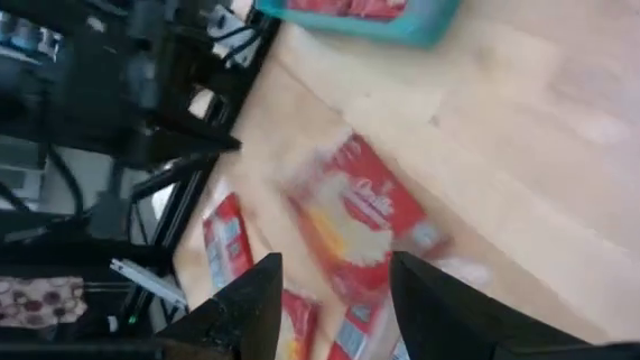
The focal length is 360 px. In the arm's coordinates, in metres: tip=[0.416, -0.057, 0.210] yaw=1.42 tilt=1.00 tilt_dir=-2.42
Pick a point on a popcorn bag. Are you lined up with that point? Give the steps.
Popcorn bag: at (361, 219)
Where the gripper would land if lowered vertically: (555, 274)
Gap right in the image: about -0.160 m
Gap up in the image: about 0.058 m
Image right, in the arm's axes = (cos(yaw), sin(yaw)) = (cos(1.42), sin(1.42)) = (0.150, 0.989)
Image up, in the arm's axes = (-sin(yaw), cos(yaw)) = (-0.989, 0.150)
Move = gap right * image right + gap up * image up = -0.160 * (0.150, 0.989) + 0.058 * (-0.989, 0.150) = (-0.081, -0.150) m
New position = tip + move = (0.416, -0.057) + (-0.081, -0.150) = (0.335, -0.207) m
Distance to move = sqrt((-0.081)^2 + (-0.150)^2) = 0.170 m
Lined up (within 0.02 m)? 0.170 >= 0.02, so no
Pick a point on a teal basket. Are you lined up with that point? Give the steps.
Teal basket: at (418, 28)
Where the gripper would land if lowered vertically: (555, 274)
Gap right in the image: about -0.068 m
Gap up in the image: about 0.211 m
Image right, in the arm's axes = (cos(yaw), sin(yaw)) = (cos(1.42), sin(1.42)) = (0.150, 0.989)
Image up, in the arm's axes = (-sin(yaw), cos(yaw)) = (-0.989, 0.150)
Move = gap right * image right + gap up * image up = -0.068 * (0.150, 0.989) + 0.211 * (-0.989, 0.150) = (-0.219, -0.036) m
New position = tip + move = (0.416, -0.057) + (-0.219, -0.036) = (0.197, -0.093) m
Distance to move = sqrt((-0.219)^2 + (-0.036)^2) = 0.222 m
Lined up (within 0.02 m)? 0.222 >= 0.02, so no
